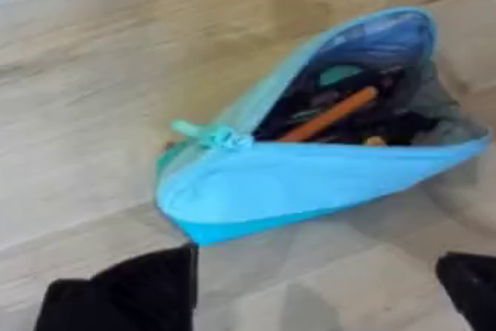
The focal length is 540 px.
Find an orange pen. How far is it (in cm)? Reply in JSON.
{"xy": [368, 93], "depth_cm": 39.0}
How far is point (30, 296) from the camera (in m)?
0.376
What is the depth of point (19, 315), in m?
0.373
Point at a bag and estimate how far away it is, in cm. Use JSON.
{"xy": [242, 183], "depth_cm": 34.8}
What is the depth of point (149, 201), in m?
0.402
